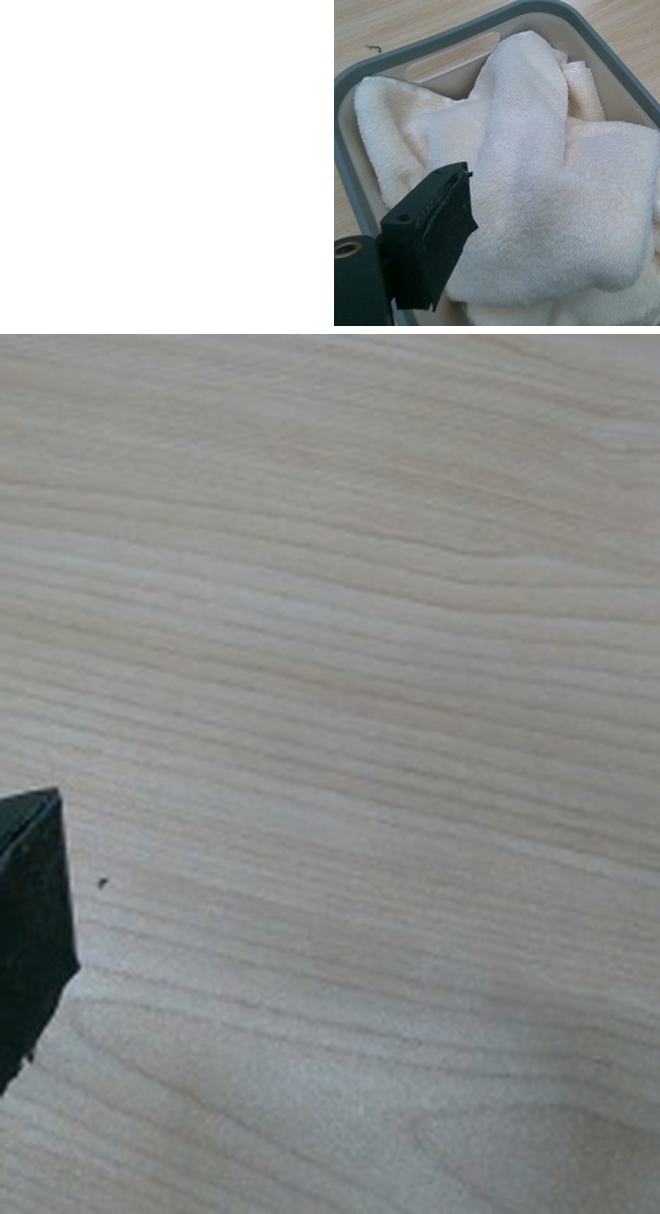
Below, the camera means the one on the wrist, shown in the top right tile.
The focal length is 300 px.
[INFO] more distant: the spot at pixel (621,53) or the crumpled cream towel at (555,183): The spot at pixel (621,53)
[INFO] foreground pick, the spot at pixel (615,29) vs the spot at pixel (543,173): The spot at pixel (543,173)
[INFO] z offset the spot at pixel (438,102) from the spot at pixel (425,281): 18 cm
